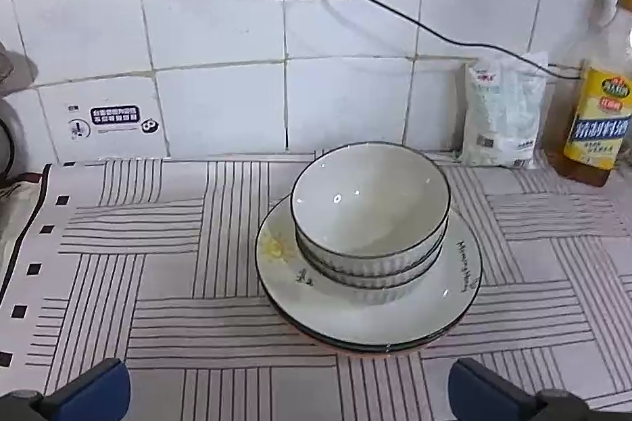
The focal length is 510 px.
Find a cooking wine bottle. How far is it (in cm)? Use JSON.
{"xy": [603, 99], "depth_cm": 49.0}
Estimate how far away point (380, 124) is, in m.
0.60
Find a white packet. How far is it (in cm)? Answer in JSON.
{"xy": [505, 113], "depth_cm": 53.2}
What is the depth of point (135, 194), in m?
0.57
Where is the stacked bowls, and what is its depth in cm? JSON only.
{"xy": [371, 224], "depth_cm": 41.5}
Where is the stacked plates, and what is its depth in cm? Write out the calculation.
Position in the image: (464, 268)
Opposite edges: (318, 157), (410, 347)
Size in pixels = sqrt((410 - 318)**2 + (347 - 157)**2) = 211 px
Real size ~ 17.4 cm
Depth = focal length * real size / size in pixels = 510 * 17.4 / 211 = 42.1 cm
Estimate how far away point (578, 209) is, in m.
0.54
